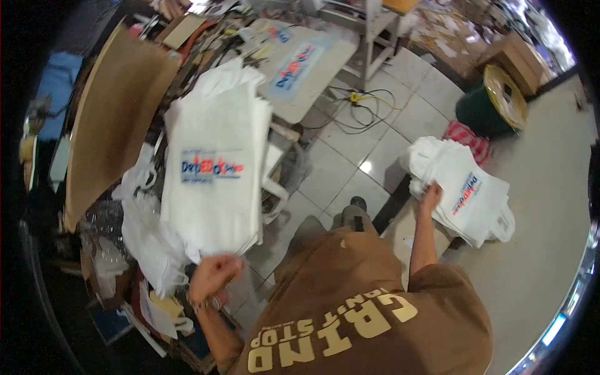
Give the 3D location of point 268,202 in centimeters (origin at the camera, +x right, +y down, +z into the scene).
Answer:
(-20.5, 7.0, 91.4)

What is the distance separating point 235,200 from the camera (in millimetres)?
444

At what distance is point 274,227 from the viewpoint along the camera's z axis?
1.419 metres

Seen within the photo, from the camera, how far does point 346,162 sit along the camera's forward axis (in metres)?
1.288

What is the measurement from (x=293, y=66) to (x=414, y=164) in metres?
0.629

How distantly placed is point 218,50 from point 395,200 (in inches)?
51.03

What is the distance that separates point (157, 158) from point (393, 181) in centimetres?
141.9

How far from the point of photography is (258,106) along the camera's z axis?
40.4cm

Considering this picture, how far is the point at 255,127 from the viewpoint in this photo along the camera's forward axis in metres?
0.415

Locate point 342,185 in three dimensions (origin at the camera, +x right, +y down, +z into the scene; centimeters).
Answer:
(21.7, -1.9, 130.0)

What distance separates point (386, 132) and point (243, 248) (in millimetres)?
1182

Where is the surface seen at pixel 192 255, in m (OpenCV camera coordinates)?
(-0.393, 0.222, 0.522)

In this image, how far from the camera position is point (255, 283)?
1406mm

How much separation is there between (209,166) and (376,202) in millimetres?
1067

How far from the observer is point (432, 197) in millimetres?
533

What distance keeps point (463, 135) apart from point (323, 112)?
1.048 meters

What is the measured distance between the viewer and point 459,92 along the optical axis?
1093 mm

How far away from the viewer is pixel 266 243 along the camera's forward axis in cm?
143.6
